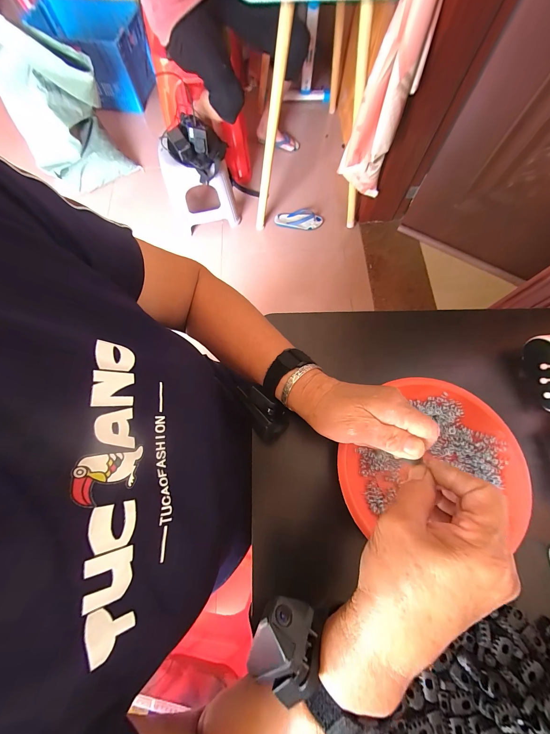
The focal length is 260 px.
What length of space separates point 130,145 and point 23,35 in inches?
32.90

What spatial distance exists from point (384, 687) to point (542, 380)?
34.8 cm

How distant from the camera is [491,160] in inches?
37.13

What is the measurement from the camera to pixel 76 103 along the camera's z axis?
3.872ft

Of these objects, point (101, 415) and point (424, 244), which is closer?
point (101, 415)

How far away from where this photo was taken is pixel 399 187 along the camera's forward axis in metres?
1.22

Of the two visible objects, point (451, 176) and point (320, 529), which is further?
point (451, 176)

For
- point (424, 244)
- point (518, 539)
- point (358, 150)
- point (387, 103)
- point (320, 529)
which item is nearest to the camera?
point (518, 539)

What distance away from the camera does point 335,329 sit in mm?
397

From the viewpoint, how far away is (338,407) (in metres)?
0.23

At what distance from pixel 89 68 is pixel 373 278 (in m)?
1.41

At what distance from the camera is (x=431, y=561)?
0.15 m

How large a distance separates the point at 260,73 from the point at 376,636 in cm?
225.5

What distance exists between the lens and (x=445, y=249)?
4.305 feet

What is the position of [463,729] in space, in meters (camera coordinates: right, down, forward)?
(0.165, 0.319, 0.233)

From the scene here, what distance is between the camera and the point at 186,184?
1.14 meters

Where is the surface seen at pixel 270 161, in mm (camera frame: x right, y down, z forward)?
(-26, -944, 1215)

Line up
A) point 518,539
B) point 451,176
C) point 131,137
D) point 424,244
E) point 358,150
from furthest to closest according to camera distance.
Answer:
point 131,137 > point 424,244 > point 451,176 > point 358,150 > point 518,539

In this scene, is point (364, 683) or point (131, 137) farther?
point (131, 137)

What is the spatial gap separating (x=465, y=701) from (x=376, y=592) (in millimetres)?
211

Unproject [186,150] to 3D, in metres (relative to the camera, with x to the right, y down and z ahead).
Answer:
(-0.344, -0.836, 1.016)

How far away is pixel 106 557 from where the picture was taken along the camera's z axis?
0.15 meters

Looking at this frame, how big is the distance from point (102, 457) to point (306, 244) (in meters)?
1.42
